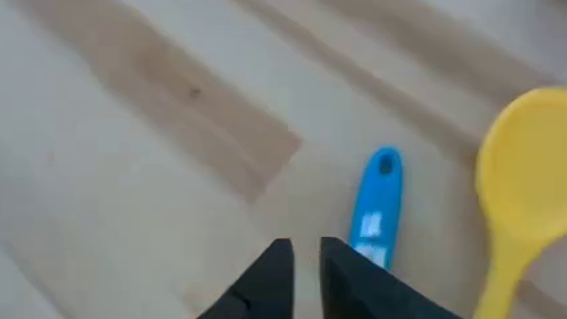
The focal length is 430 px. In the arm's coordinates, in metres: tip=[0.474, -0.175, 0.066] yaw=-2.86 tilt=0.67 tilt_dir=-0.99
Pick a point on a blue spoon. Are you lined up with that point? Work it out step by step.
Blue spoon: at (374, 227)
Going straight down, the gripper lands at: (336, 277)
Offset right in the picture ≈ 0.018 m
Offset up in the picture ≈ 0.019 m
Picture right, in the arm's axes = (cos(yaw), sin(yaw)) = (cos(-2.86), sin(-2.86)) = (-0.961, -0.278)
Picture up, in the arm's axes = (-sin(yaw), cos(yaw)) = (0.278, -0.961)
Move = offset right × picture right + offset up × picture up = 0.018 × (-0.961, -0.278) + 0.019 × (0.278, -0.961) = (-0.012, -0.023) m
Goal = tip + move = (0.474, -0.175) + (-0.012, -0.023) = (0.462, -0.198) m
Distance to move = √((-0.012)² + (-0.023)²) = 0.026 m
Lined up (within 0.02 m)? 0.026 ≥ 0.02, so no
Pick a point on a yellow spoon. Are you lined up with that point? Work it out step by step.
Yellow spoon: at (531, 179)
Going straight down, the gripper lands at: (336, 277)
Offset right in the picture ≈ 0.079 m
Offset up in the picture ≈ 0.035 m
Picture right, in the arm's axes = (cos(yaw), sin(yaw)) = (cos(-2.86), sin(-2.86)) = (-0.961, -0.278)
Picture up, in the arm's axes = (-sin(yaw), cos(yaw)) = (0.278, -0.961)
Move = offset right × picture right + offset up × picture up = 0.079 × (-0.961, -0.278) + 0.035 × (0.278, -0.961) = (-0.066, -0.056) m
Goal = tip + move = (0.474, -0.175) + (-0.066, -0.056) = (0.408, -0.231) m
Distance to move = √((-0.066)² + (-0.056)²) = 0.087 m
Lined up (within 0.02 m)? 0.087 ≥ 0.02, so no
